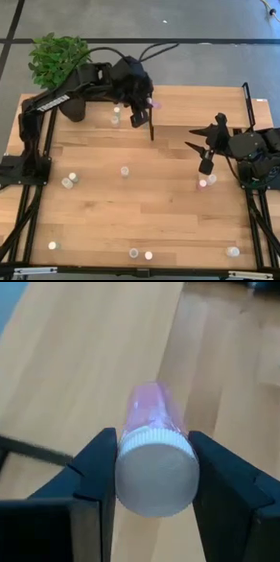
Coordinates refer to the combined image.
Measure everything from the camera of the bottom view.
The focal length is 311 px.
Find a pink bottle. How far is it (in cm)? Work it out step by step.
Location: (150, 442)
Edge pixels: (119, 450), (193, 450)
Size in pixels = 193 - 119 = 74 px
Actual size ~ 2.1 cm
Depth = focal length * actual size / size in pixels = 311 * 2.1 / 74 = 8.8 cm
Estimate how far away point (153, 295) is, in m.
0.38
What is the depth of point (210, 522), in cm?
7.8
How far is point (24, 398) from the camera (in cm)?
33.8
